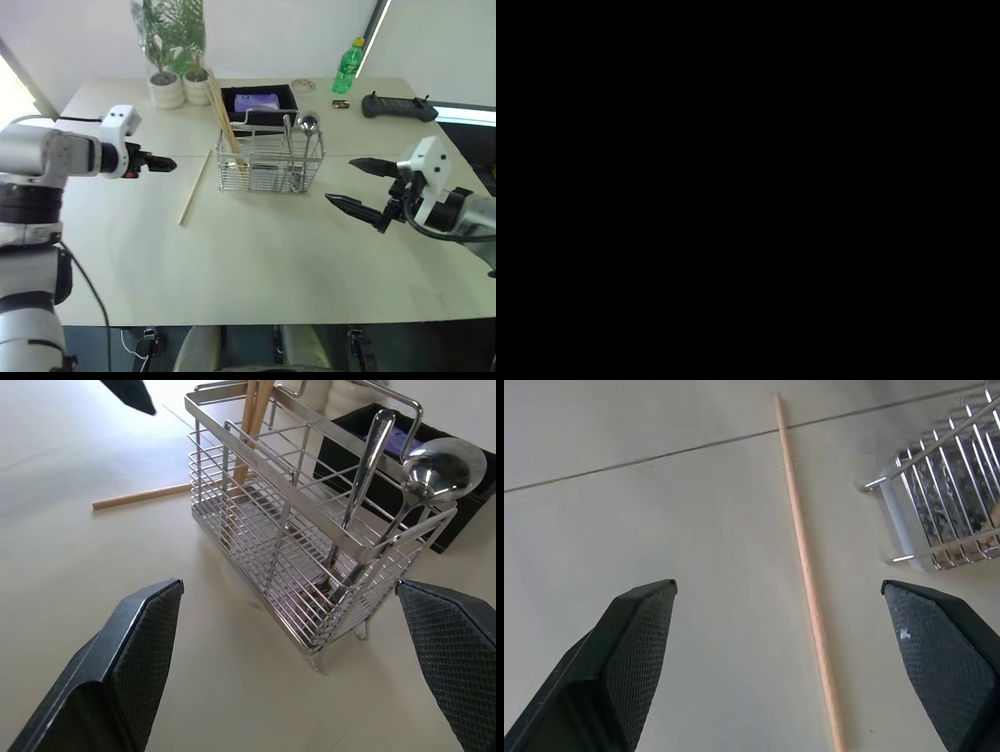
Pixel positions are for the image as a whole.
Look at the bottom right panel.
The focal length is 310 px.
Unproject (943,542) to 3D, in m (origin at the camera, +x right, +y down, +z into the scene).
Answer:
(0.120, -0.015, 0.193)

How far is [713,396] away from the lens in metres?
0.215

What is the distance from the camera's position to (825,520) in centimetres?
21.4

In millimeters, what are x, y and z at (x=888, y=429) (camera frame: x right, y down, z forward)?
(107, -109, 243)

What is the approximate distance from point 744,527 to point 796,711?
117 mm

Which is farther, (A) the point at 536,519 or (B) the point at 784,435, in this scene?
(B) the point at 784,435

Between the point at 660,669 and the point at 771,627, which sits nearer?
the point at 660,669

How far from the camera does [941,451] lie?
0.595 ft

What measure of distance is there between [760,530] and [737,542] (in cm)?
1.8

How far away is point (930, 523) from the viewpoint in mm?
197

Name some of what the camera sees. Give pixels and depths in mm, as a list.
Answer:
- stick [809,589]: 199 mm

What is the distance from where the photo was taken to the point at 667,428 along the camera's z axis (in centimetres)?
20.2

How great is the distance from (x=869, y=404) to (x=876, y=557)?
12.6cm

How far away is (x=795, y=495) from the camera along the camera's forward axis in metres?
0.211

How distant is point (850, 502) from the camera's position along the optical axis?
223 mm

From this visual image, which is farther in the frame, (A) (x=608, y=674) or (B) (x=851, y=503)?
(B) (x=851, y=503)

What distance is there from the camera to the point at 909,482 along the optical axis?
20.4 cm

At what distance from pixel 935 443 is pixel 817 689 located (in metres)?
0.164
